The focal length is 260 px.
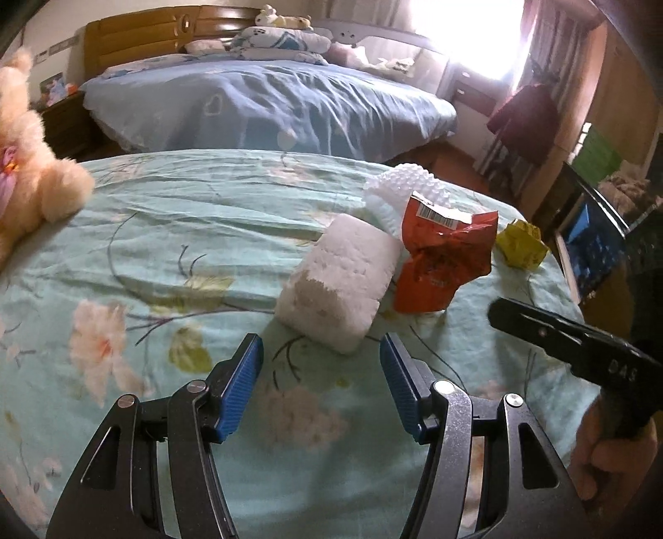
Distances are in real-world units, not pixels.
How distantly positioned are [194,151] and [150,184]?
0.253ft

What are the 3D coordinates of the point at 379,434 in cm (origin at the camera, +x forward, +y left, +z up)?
(10.6, -3.0, -8.0)

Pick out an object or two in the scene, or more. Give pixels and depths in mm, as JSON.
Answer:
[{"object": "crumpled yellow wrapper", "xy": [521, 243], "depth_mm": 195}, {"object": "white bubbled foam sheet", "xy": [408, 184], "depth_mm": 179}, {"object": "green floral bedspread", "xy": [174, 232], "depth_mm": 165}, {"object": "blue cover", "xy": [269, 103], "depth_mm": 317}, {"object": "white foam block", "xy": [337, 286], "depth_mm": 125}, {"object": "crumpled red snack wrapper", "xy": [440, 256], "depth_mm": 151}]

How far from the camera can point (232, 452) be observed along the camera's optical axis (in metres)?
0.089

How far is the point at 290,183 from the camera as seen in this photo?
22.7cm

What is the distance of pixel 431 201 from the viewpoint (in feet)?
0.577

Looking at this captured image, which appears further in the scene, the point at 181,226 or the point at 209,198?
the point at 209,198

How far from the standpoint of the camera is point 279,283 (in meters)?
0.154

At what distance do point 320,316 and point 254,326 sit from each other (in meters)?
0.039

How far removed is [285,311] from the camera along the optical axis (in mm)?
125

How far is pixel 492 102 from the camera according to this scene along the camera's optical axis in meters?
1.571

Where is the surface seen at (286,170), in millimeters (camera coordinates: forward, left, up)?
(242, 33, 103)

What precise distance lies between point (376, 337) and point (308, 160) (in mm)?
207

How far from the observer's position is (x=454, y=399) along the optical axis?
0.065 metres

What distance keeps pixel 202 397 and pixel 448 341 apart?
147 mm

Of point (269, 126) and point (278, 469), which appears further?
point (269, 126)

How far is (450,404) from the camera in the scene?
0.064 m

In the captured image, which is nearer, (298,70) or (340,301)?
(340,301)
